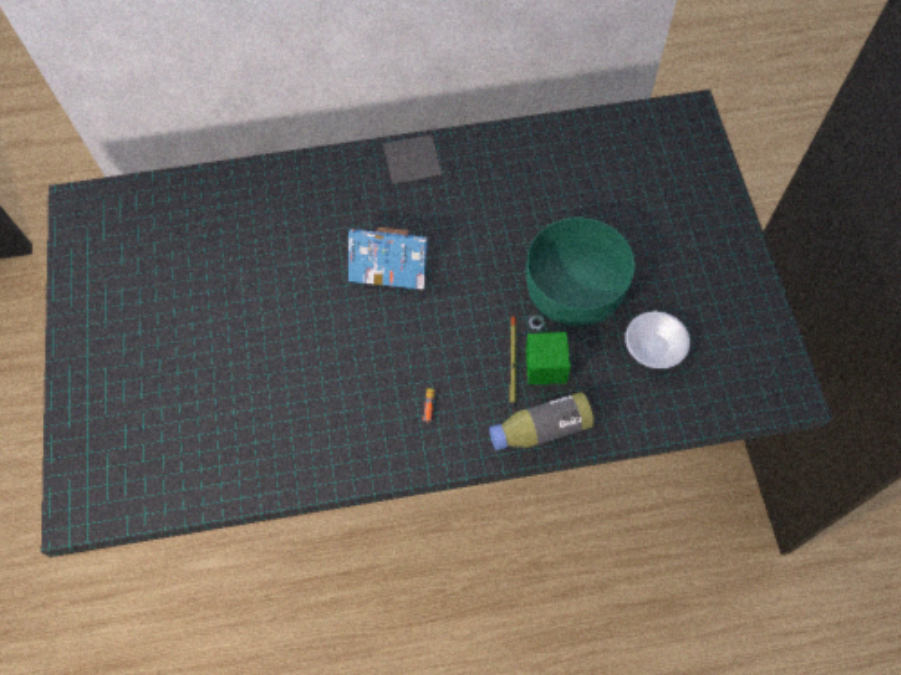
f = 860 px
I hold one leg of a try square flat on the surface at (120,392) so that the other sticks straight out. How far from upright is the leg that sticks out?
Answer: About 0°
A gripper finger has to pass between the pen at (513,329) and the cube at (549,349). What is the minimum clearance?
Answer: About 1.3 cm
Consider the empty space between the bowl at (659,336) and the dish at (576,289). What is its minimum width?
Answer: About 2.8 cm
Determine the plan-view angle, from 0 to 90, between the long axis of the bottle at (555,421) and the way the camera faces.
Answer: About 75°
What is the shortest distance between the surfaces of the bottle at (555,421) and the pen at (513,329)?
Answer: About 1.6 cm
